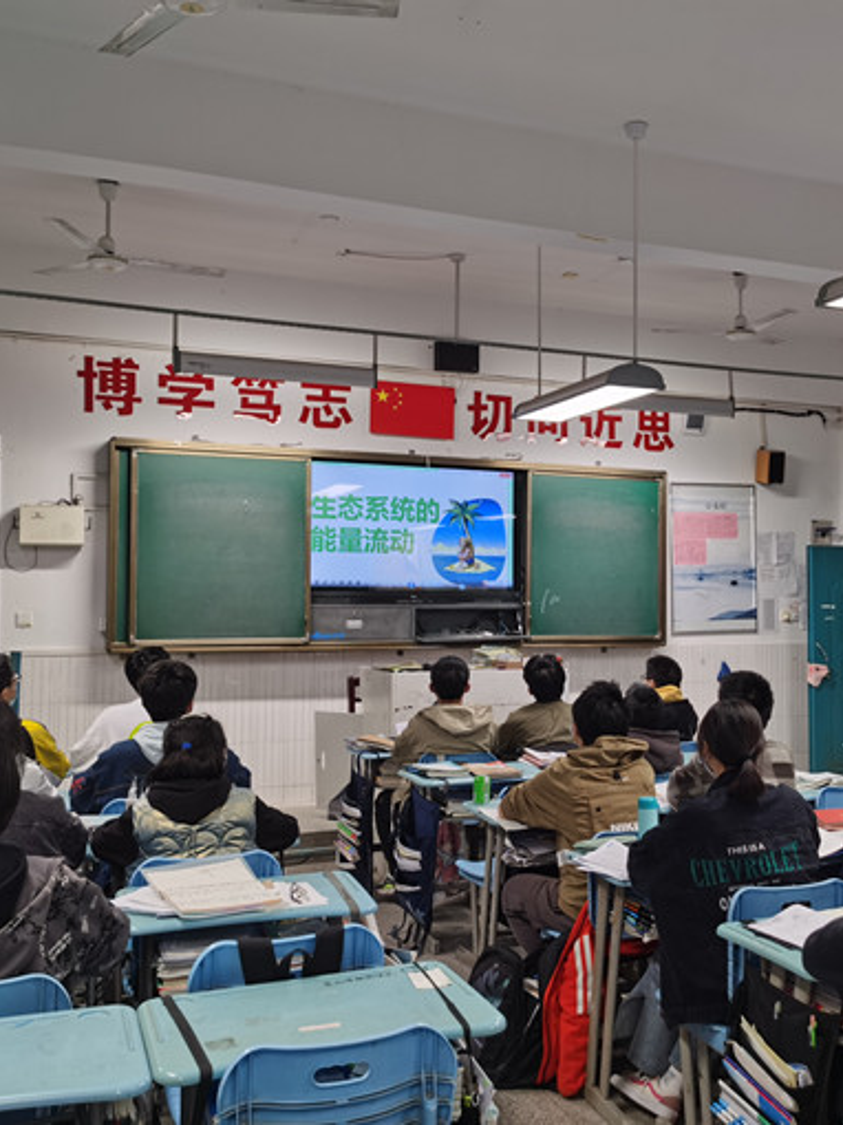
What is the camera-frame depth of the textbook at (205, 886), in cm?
310.9
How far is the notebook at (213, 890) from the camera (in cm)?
310.9
